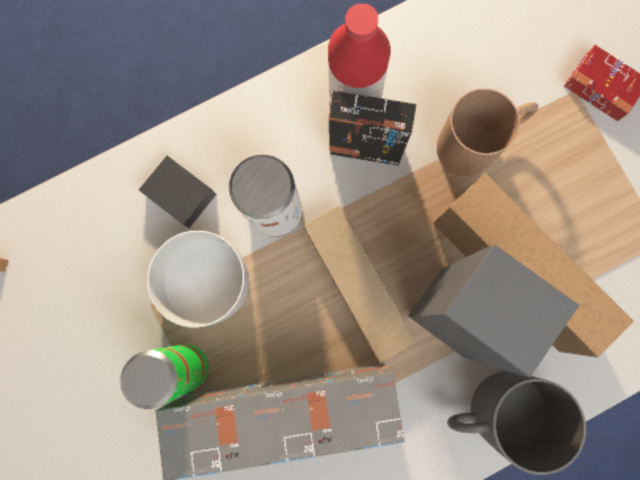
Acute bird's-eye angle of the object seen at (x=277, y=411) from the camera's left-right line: 9°
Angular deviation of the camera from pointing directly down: 9°
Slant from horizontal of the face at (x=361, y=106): 0°
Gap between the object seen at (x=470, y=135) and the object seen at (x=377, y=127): 4.1 centimetres
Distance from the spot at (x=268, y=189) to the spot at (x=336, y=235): 11.4 centimetres
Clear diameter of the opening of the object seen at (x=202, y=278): 10.3 centimetres
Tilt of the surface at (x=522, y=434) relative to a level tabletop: 0°
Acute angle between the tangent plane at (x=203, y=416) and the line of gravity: 90°
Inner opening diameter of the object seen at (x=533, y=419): 8.6 centimetres
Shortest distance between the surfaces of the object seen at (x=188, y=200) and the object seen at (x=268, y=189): 4.1 centimetres
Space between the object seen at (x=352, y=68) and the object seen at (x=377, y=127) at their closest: 1.0 centimetres
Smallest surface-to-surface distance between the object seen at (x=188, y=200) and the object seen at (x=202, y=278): 1.5 centimetres
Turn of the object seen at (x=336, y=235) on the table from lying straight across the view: 61°
